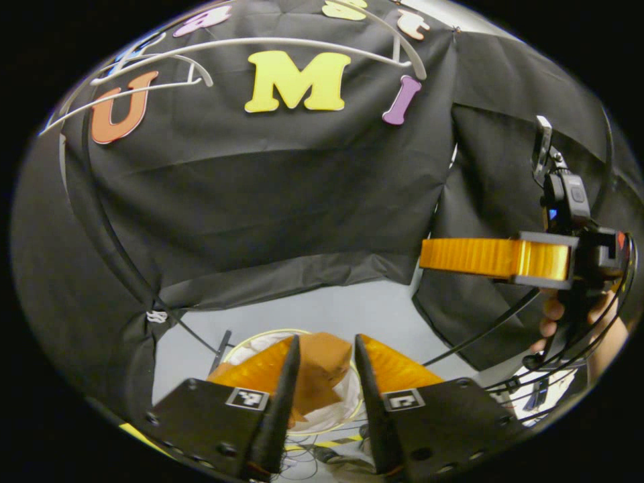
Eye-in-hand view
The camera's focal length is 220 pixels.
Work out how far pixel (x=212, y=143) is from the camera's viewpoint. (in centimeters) 52.8cm
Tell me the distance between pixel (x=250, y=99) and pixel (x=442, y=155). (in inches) 27.2in
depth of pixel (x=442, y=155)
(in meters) 0.655m
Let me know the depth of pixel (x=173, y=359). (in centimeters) 75.3cm
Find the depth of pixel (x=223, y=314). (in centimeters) 106.5cm
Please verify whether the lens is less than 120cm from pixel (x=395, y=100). Yes
